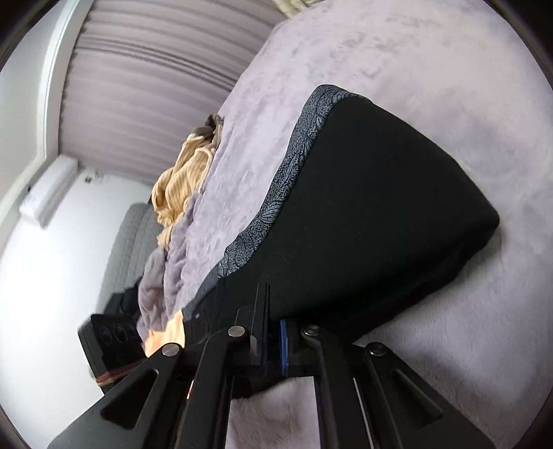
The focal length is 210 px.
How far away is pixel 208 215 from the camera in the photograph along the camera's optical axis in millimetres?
565

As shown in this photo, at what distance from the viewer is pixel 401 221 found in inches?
3.23

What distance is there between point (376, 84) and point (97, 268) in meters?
2.023

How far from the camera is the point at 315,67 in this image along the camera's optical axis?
26.5cm

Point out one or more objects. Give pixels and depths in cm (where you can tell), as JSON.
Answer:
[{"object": "waistband", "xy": [297, 159]}, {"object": "beige garment", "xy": [183, 180], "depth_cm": 92.9}, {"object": "pants", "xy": [380, 193], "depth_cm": 9.3}]

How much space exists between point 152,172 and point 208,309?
2248mm

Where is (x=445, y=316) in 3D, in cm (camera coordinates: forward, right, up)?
(7.6, 9.0, -4.2)

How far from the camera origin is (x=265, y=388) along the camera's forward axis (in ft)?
0.609

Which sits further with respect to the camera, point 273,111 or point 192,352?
point 273,111

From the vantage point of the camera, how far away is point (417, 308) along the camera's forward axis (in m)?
0.092

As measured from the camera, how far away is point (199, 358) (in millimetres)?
69

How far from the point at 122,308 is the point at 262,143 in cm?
110.7

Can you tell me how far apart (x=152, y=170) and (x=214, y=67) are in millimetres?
1301

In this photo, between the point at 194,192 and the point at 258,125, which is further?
the point at 194,192

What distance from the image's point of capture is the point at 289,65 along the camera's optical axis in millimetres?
402

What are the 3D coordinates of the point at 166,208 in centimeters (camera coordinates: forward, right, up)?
(103.0, -55.5, 14.9)

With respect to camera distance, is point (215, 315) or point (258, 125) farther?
point (258, 125)

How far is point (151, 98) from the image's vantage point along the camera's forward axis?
1.361 m
